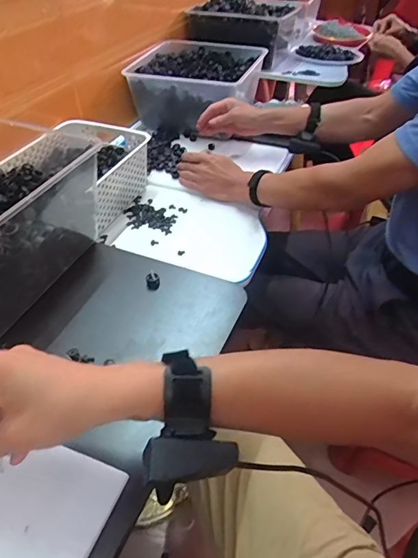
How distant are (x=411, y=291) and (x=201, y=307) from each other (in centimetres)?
45.9

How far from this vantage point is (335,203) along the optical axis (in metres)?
0.738

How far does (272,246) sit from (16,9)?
2.316 feet

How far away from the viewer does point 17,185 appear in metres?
0.603

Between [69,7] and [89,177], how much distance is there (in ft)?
1.705

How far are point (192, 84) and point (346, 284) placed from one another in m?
0.607

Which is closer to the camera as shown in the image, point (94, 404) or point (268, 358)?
point (94, 404)

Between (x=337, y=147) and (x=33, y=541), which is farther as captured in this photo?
(x=337, y=147)

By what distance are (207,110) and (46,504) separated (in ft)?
3.062

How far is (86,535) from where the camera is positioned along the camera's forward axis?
1.109ft

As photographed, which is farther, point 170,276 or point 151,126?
point 151,126

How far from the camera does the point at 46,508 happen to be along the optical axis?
1.140 ft

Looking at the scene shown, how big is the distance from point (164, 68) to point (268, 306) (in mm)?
774

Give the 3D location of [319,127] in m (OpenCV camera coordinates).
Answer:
(0.263, -0.361, 1.023)

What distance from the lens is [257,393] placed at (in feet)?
1.147

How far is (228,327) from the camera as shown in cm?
51.3

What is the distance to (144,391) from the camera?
322 mm

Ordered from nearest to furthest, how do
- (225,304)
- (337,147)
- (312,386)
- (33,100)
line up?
(312,386) < (225,304) < (33,100) < (337,147)

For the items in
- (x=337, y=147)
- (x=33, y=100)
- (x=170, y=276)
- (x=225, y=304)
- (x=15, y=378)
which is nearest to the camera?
(x=15, y=378)

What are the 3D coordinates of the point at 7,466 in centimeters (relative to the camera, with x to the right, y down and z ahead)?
(-16.5, 15.3, 35.1)

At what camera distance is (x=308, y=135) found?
3.381 ft

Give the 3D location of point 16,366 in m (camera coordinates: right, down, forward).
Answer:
(-0.142, 0.064, 0.316)

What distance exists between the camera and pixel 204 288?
1.843ft
